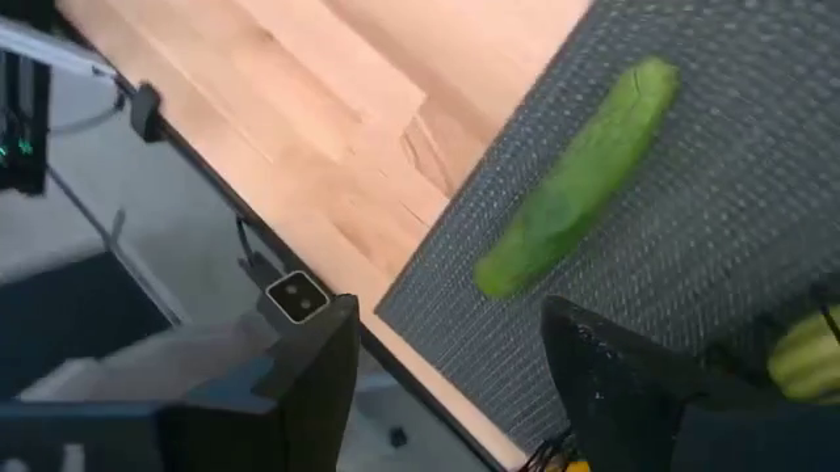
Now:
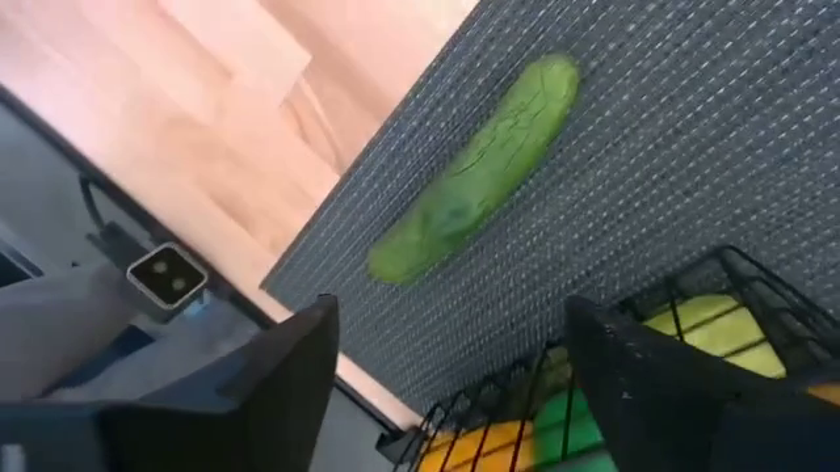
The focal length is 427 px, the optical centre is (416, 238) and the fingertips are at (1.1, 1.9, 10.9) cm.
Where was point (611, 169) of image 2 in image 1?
[726, 168]
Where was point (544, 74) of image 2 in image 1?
[637, 72]
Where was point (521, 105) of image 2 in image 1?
[617, 105]
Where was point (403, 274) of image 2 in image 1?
[509, 291]
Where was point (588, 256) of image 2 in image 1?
[710, 265]
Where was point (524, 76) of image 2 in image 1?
[619, 81]
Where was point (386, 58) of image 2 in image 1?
[491, 91]
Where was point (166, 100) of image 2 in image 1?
[307, 146]
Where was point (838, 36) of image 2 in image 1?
out of view
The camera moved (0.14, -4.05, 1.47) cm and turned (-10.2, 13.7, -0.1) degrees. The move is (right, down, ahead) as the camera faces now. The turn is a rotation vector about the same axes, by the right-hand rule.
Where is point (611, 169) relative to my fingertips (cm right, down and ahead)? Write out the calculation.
Same point in image 1: (726, 168)
Lens distortion: small
Corrected for the turn = (726, 168) rotated by (10.2, -13.7, 0.1) degrees = (600, 102)
Shift in y = 102 - 169 = -67 px
Pixels from centre = 102 - 238 = -136 px
Depth = (focal length * move down - pixels from centre * move ahead) / shift = (427 * (-4.05) - (-136) * 1.47) / (-67) = (-1729.35 - (-199.92)) / (-67) = -1529.43 / (-67) = 22.8 cm
Right of the camera = (x - centre x) * depth / focal length = (611 - 416) * 22.8 / 427 = 10.4 cm
Down from the camera = (y - centre y) * depth / focal length = (169 - 238) * 22.8 / 427 = -3.7 cm
From the fingertips = (right, down, depth) - fingertips = (10.4, -3.7, 22.8) - (1.1, 1.9, 10.9) = (9.3, -5.6, 11.9) cm
Would the fingertips close on that exact spot? no
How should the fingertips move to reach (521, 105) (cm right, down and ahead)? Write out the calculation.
Same point in image 1: (617, 105)
Lens distortion: small
Corrected for the turn = (617, 105) rotated by (10.2, -13.7, 0.1) degrees = (513, 31)
Shift in y = 31 - 105 = -74 px
Pixels from centre = 31 - 238 = -207 px
Depth = (focal length * move down - pixels from centre * move ahead) / shift = (427 * (-4.05) - (-207) * 1.47) / (-74) = (-1729.35 - (-304.29)) / (-74) = -1425.06 / (-74) = 19.3 cm
Right of the camera = (x - centre x) * depth / focal length = (521 - 416) * 19.3 / 427 = 4.7 cm
Down from the camera = (y - centre y) * depth / focal length = (105 - 238) * 19.3 / 427 = -6.0 cm
From the fingertips = (right, down, depth) - fingertips = (4.7, -6.0, 19.3) - (1.1, 1.9, 10.9) = (3.6, -7.9, 8.4) cm
Would the fingertips close on that exact spot? no
